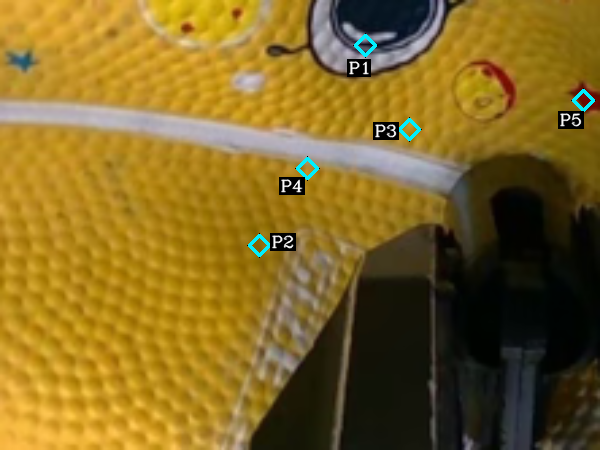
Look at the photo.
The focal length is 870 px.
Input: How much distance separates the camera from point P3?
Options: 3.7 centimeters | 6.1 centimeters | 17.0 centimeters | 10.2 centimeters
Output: 10.2 centimeters
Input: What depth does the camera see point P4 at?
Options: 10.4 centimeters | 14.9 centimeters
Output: 10.4 centimeters
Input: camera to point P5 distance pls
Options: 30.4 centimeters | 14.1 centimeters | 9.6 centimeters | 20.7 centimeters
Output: 9.6 centimeters
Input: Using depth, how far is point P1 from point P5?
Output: 2.6 centimeters.
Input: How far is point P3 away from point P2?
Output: 2.2 centimeters.
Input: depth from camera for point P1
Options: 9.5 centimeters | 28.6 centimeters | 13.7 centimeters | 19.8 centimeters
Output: 9.5 centimeters
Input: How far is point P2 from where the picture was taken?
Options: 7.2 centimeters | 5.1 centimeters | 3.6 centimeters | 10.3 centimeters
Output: 10.3 centimeters
